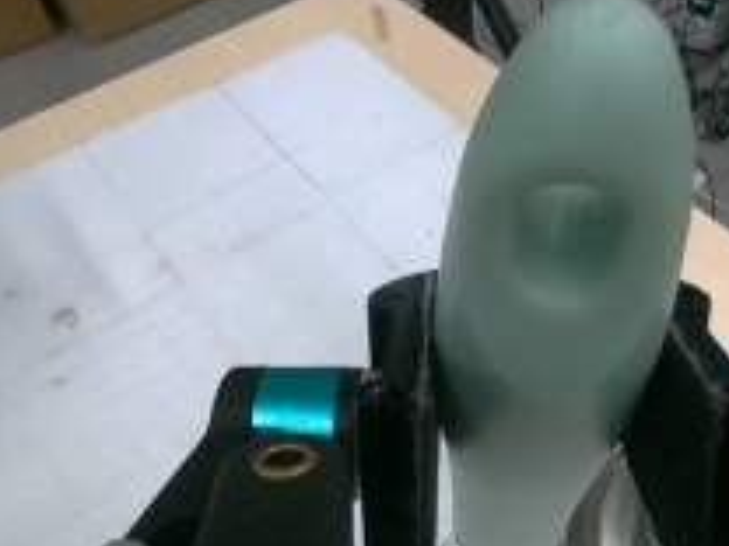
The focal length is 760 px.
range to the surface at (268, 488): 66 millimetres.
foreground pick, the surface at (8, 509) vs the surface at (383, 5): The surface at (8, 509).
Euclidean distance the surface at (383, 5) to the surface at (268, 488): 795 millimetres.
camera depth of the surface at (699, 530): 78 millimetres.
